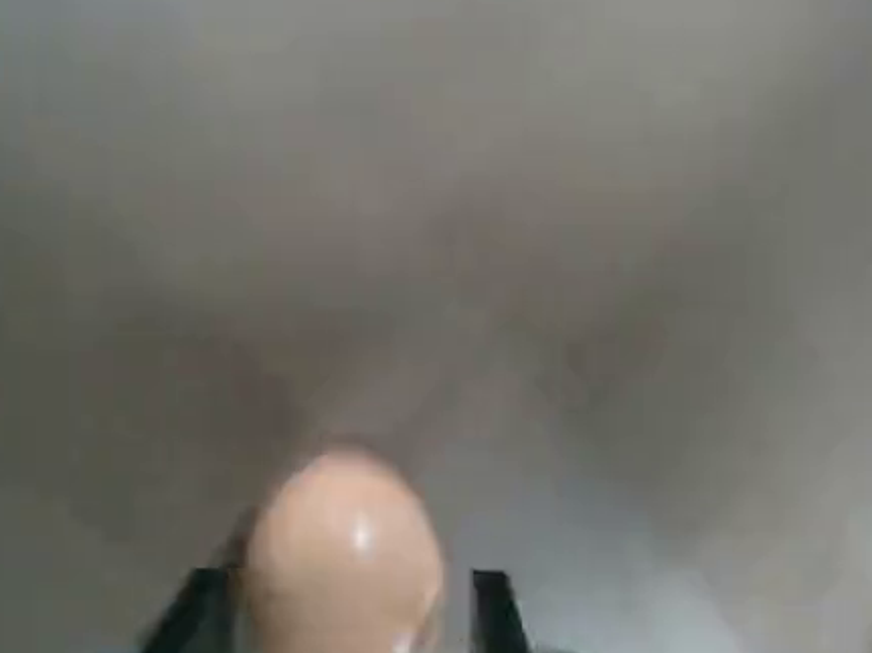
> Tell me the end-effector-frame translation to the egg. (in meters) Return JSON. Count right and up and forward as positive.
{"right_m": -0.001, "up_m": 0.013, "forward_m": -0.015}
